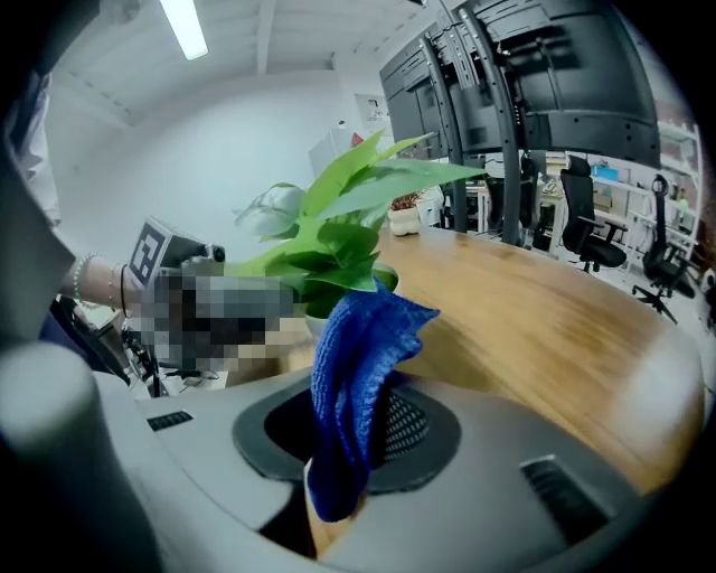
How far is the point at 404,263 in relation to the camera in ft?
1.164

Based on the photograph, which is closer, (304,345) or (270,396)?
(270,396)

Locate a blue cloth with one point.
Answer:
(360,359)

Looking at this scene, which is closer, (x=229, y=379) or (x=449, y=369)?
(x=449, y=369)

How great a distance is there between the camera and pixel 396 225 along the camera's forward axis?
0.524 m

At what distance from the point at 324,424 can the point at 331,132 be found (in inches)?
73.20

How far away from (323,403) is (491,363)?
162mm

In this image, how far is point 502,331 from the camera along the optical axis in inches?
6.09

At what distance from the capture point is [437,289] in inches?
9.92

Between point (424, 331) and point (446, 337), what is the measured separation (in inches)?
1.07

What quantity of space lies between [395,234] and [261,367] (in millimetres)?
515

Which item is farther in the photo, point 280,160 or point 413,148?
point 280,160

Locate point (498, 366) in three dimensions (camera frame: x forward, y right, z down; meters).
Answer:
(0.126, 0.139, 0.078)

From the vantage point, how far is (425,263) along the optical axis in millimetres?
333

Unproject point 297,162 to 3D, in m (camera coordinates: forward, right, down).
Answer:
(1.633, -0.660, -1.408)

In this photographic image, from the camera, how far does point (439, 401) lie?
6.1cm

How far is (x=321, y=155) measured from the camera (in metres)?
1.460

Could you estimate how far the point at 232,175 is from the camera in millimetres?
1423
